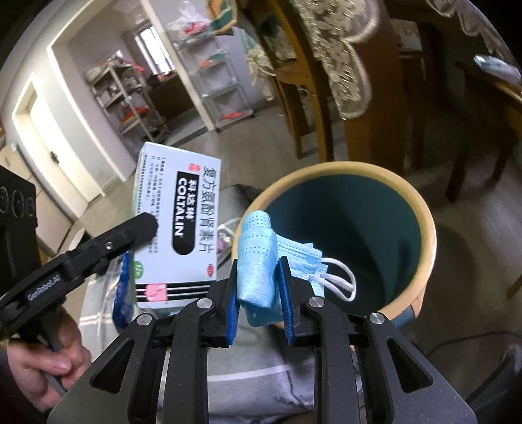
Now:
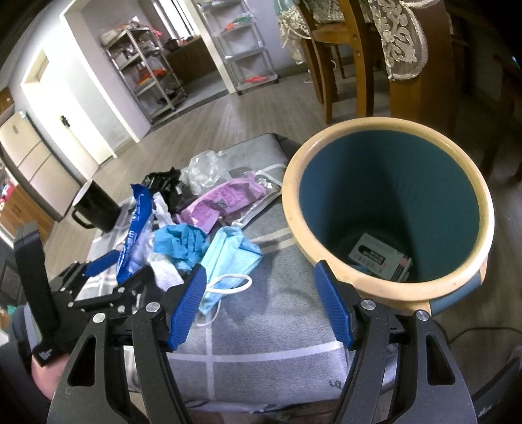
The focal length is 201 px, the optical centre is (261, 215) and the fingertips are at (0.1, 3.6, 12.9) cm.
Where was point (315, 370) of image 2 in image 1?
[263, 388]
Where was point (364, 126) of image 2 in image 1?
[313, 173]
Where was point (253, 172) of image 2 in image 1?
[216, 226]
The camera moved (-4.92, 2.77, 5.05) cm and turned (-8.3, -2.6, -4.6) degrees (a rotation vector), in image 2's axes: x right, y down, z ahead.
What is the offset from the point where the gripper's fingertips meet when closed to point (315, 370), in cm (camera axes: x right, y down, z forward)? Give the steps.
In image 1: (263, 388)
Lens distortion: too large to triangulate
Depth ≈ 12.6 cm
Right of the camera ≈ 4.5 cm
Down from the camera ≈ 12.8 cm
From the fingertips = (right, down, depth) - fingertips = (4.5, 12.8, 12.6) - (0.1, 3.6, 12.9) = (4.4, 9.2, -0.3) cm
Would closing now pinch that exact spot? no
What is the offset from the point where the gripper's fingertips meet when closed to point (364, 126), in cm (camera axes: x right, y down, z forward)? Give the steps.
In image 1: (313, 173)
Lens distortion: too large to triangulate
Depth ≈ 24.5 cm
Right of the camera ≈ 15.1 cm
Down from the camera ≈ -13.1 cm
From the fingertips = (right, down, depth) - fingertips = (15.1, -13.1, 24.5) - (0.1, 3.6, 12.9) = (15.0, -16.7, 11.6) cm
Would closing now pinch that exact spot? no
